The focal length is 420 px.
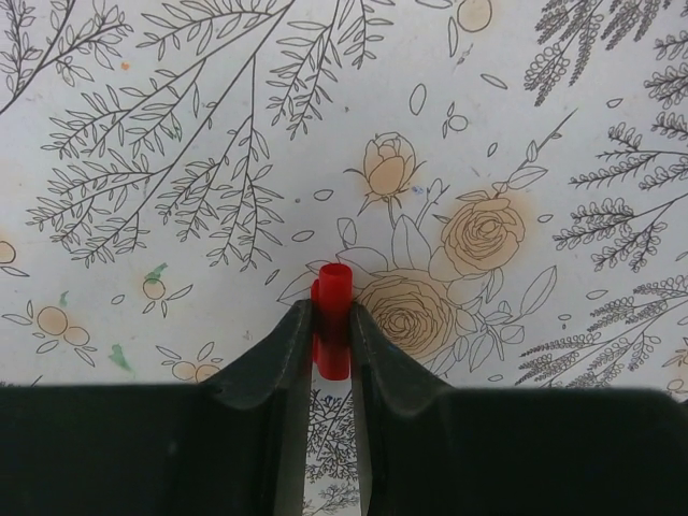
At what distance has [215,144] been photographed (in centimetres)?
12.7

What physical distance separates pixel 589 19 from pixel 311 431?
16.9cm

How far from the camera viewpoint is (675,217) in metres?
0.134

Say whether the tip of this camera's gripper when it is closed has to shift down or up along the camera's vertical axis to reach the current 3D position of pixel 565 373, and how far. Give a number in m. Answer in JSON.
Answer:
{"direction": "down", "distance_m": 0.025}

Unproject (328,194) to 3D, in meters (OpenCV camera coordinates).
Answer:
(-0.002, -0.021, 0.133)

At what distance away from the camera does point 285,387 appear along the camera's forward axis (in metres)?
0.077

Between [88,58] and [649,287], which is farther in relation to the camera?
[649,287]

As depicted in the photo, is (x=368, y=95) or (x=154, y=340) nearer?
(x=368, y=95)

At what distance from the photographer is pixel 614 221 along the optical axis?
135 mm

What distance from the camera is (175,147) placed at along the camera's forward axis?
0.127 m

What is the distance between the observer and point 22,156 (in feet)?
0.423

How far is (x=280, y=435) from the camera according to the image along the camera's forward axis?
0.069 m

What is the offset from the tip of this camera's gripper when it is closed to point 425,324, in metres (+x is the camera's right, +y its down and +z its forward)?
(0.034, 0.004, 0.003)

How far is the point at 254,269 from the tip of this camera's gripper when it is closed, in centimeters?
3.1

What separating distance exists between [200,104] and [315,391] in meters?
0.111

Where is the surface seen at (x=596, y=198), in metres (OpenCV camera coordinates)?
(0.082, -0.020, 0.132)

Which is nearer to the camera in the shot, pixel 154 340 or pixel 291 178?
pixel 291 178

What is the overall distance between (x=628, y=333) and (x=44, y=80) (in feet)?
0.688

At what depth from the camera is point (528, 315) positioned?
15.1 centimetres

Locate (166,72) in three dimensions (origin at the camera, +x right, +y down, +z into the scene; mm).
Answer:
(-48, -54, 118)

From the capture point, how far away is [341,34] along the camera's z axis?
11.4 cm

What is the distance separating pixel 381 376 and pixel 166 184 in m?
0.092

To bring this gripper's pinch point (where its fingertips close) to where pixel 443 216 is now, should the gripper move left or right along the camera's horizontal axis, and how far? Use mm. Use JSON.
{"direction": "right", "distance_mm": 36}

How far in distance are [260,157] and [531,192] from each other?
85 millimetres

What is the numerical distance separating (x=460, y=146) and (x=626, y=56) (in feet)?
0.162
